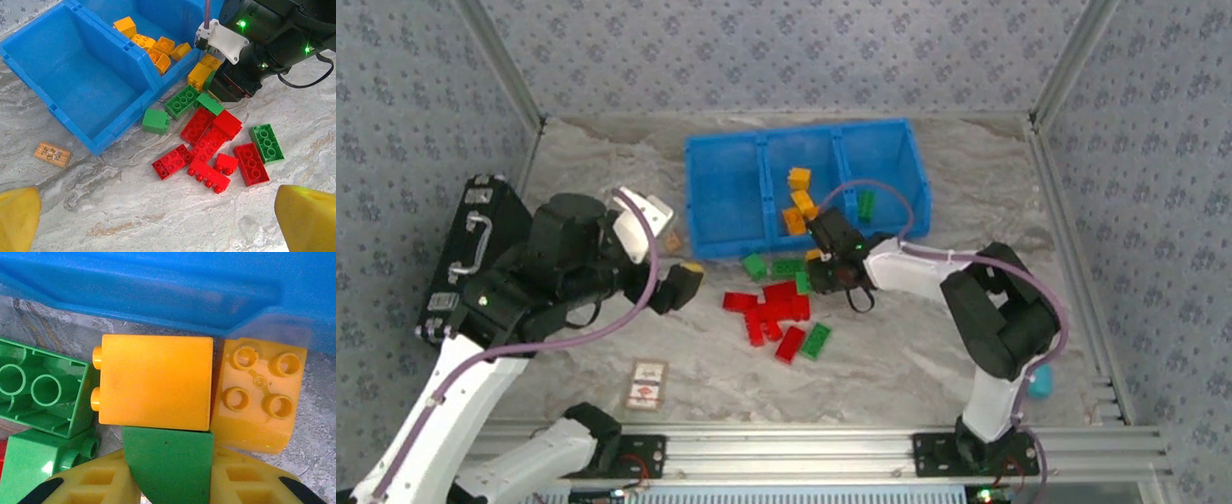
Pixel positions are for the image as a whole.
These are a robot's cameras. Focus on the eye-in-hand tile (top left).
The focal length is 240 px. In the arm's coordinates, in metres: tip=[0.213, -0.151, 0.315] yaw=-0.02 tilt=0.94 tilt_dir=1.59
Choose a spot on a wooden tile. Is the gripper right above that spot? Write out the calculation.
Wooden tile: pixel (52, 154)
Where the gripper would land: (168, 228)
Gap right in the image ≈ -0.196 m
Gap up in the image ≈ 0.114 m
Image right, in the arm's axes = (cos(yaw), sin(yaw)) = (cos(-0.02), sin(-0.02)) = (1.000, -0.020)
Image up, in the arm's axes = (-sin(yaw), cos(yaw)) = (0.020, 1.000)
Move = gap right × image right + gap up × image up = -0.196 × (1.000, -0.020) + 0.114 × (0.020, 1.000) = (-0.194, 0.118) m
New position = tip + move = (0.213, -0.151) + (-0.194, 0.118) = (0.019, -0.033) m
Length of the move = √((-0.194)² + 0.118²) = 0.227 m
Lined up (within 0.02 m)? 0.227 ≥ 0.02, so no
